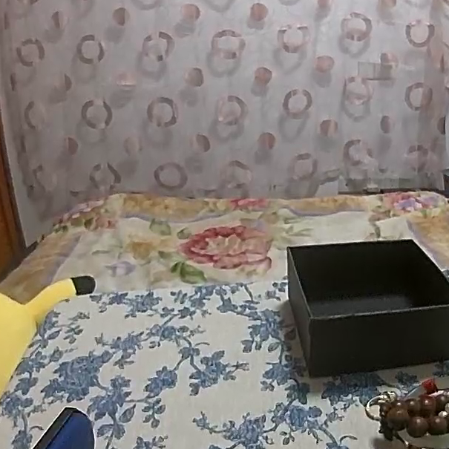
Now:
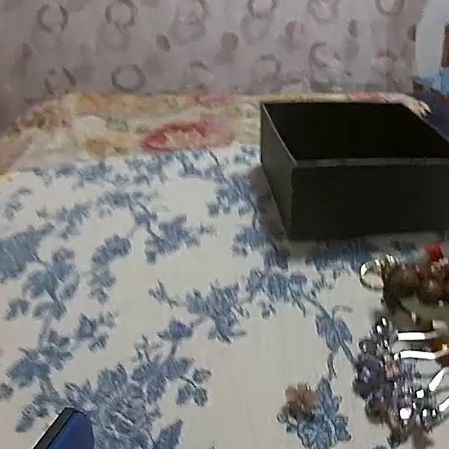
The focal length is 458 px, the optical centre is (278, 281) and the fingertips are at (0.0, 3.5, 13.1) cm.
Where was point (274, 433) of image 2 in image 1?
out of view
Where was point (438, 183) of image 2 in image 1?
[436, 324]
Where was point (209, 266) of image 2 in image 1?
[242, 399]
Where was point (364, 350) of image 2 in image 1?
out of view
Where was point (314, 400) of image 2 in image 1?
out of view
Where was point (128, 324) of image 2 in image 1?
[176, 446]
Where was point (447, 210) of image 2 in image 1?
[445, 345]
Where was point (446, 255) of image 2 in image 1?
[440, 388]
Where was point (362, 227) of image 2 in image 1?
[371, 364]
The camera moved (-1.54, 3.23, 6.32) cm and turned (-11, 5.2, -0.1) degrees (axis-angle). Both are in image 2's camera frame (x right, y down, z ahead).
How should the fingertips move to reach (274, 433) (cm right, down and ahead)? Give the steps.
Same point in image 1: out of view, so can't triangulate
Estimated depth ≈ 19.1 cm
Right of the camera ≈ -0.1 cm
Down from the camera ≈ 6.6 cm
From the fingertips = (right, down, depth) - fingertips = (-0.1, 6.6, 19.1) - (0.0, 3.5, 13.1) = (-0.1, 3.1, 6.0) cm
Would closing now pinch that exact spot? no
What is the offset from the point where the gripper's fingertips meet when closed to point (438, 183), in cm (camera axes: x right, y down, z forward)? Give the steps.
Same point in image 1: (436, 324)
Lens distortion: too large to triangulate
Estimated depth ≈ 28.8 cm
Right of the camera ≈ 10.8 cm
Down from the camera ≈ -6.5 cm
From the fingertips = (right, down, depth) - fingertips = (10.8, -6.5, 28.8) - (0.0, 3.5, 13.1) = (10.8, -10.0, 15.7) cm
Would closing now pinch that exact spot? no
